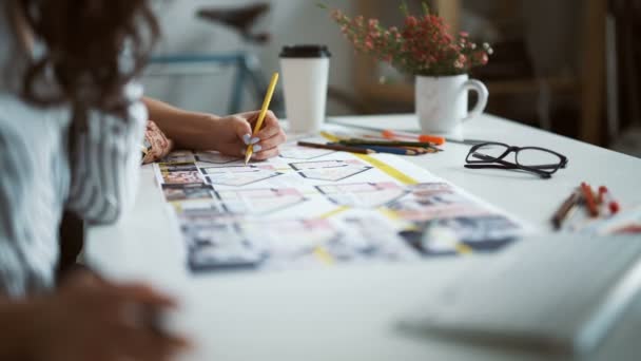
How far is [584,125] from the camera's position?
3.28 m

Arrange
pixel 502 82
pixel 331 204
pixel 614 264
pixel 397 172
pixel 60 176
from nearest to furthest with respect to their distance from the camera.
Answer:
pixel 614 264 → pixel 60 176 → pixel 331 204 → pixel 397 172 → pixel 502 82

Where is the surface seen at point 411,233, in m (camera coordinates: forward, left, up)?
(0.71, -0.09, -0.06)

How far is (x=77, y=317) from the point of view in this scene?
469mm

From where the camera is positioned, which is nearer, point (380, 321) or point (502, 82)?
point (380, 321)

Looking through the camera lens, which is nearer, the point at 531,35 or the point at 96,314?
the point at 96,314

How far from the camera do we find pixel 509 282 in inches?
22.2

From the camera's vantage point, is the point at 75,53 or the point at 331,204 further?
the point at 331,204

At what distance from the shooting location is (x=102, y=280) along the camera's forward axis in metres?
0.62

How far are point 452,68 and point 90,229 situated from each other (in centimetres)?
80

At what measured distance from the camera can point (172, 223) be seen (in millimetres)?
750

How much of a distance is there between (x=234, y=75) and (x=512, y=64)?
4.75ft

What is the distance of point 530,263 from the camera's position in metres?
0.60

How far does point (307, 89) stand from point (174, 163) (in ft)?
1.31

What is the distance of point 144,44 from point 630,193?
2.06 feet

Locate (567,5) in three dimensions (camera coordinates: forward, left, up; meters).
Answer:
(3.62, -1.31, 0.92)

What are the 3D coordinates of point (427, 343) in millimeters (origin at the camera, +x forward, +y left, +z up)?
(493, -77, -117)

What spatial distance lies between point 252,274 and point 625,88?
304 cm

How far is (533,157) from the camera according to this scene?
1.10 meters

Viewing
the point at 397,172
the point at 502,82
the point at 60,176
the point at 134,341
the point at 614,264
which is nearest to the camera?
the point at 134,341

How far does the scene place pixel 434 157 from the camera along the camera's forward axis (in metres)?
1.12

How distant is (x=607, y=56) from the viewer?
318 cm

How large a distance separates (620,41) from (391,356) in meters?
3.07
